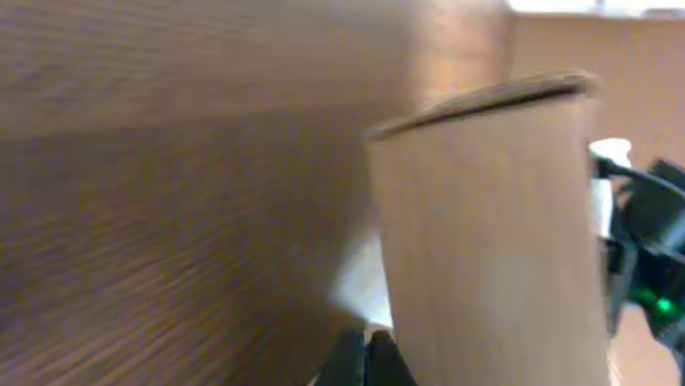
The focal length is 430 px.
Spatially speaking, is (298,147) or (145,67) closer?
(145,67)

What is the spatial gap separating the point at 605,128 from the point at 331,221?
0.66 metres

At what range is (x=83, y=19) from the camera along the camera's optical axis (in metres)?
0.10

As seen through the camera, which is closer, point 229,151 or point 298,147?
point 229,151

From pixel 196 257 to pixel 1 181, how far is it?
6.0 centimetres

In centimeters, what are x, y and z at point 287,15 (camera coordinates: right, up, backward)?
(-2.0, 6.7, -16.6)

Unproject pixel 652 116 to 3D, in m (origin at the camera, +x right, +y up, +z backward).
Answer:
(0.506, 0.125, -0.665)

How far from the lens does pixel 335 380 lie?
0.226 feet

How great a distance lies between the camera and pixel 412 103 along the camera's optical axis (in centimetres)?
32.1

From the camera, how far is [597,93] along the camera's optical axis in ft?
2.27

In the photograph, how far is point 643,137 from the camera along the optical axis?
67.3 centimetres

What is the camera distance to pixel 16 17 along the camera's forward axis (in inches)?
3.44

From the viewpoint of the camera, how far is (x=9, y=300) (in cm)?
9.4

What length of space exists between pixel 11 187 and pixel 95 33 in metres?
0.04

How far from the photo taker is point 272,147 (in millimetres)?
170

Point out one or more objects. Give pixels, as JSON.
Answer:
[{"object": "lid", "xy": [492, 249]}]

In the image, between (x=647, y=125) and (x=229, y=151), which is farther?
(x=647, y=125)

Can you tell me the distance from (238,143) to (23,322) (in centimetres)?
7.8
